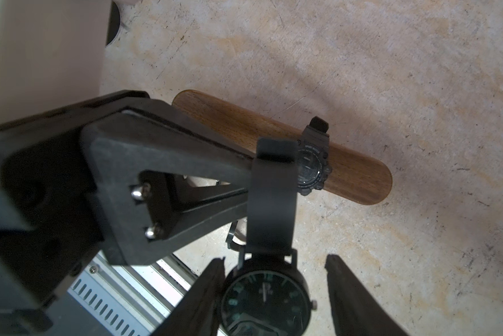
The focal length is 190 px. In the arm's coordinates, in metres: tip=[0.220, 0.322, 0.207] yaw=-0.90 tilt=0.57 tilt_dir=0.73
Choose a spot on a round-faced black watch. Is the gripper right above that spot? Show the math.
Round-faced black watch: pixel (266, 304)
Where the gripper would land: (274, 273)
Gap right in the image ≈ -0.002 m
Gap up in the image ≈ -0.005 m
Image right, in the arm's axes = (cos(yaw), sin(yaw)) = (cos(-0.90), sin(-0.90)) = (0.622, -0.783)
Image up, in the arm's axes = (-sin(yaw), cos(yaw)) = (0.783, 0.622)
Move = gap right × image right + gap up × image up = -0.002 × (0.622, -0.783) + (-0.005) × (0.783, 0.622) = (-0.005, -0.002) m
Goal = tip + move = (0.220, 0.322) + (-0.005, -0.002) = (0.215, 0.320) m
Distance to move = √((-0.005)² + (-0.002)²) = 0.005 m
Lined up (within 0.02 m)? 0.005 < 0.02, so yes
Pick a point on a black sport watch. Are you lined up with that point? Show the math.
Black sport watch: pixel (312, 167)
Where the gripper would land: (274, 273)
Gap right in the image ≈ 0.034 m
Gap up in the image ≈ 0.056 m
Image right, in the arm's axes = (cos(yaw), sin(yaw)) = (cos(-0.90), sin(-0.90)) = (0.622, -0.783)
Image up, in the arm's axes = (-sin(yaw), cos(yaw)) = (0.783, 0.622)
Move = gap right × image right + gap up × image up = 0.034 × (0.622, -0.783) + 0.056 × (0.783, 0.622) = (0.065, 0.008) m
Goal = tip + move = (0.220, 0.322) + (0.065, 0.008) = (0.285, 0.330) m
Distance to move = √(0.065² + 0.008²) = 0.065 m
Lined up (within 0.02 m)? 0.065 ≥ 0.02, so no
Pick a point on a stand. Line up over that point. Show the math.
Stand: pixel (353, 176)
Where the gripper would land: (274, 273)
Gap right in the image ≈ 0.082 m
Gap up in the image ≈ 0.050 m
Image right, in the arm's axes = (cos(yaw), sin(yaw)) = (cos(-0.90), sin(-0.90)) = (0.622, -0.783)
Image up, in the arm's axes = (-sin(yaw), cos(yaw)) = (0.783, 0.622)
Move = gap right × image right + gap up × image up = 0.082 × (0.622, -0.783) + 0.050 × (0.783, 0.622) = (0.090, -0.033) m
Goal = tip + move = (0.220, 0.322) + (0.090, -0.033) = (0.310, 0.289) m
Distance to move = √(0.090² + (-0.033)²) = 0.096 m
Lined up before the move (within 0.02 m)? 0.096 ≥ 0.02, so no
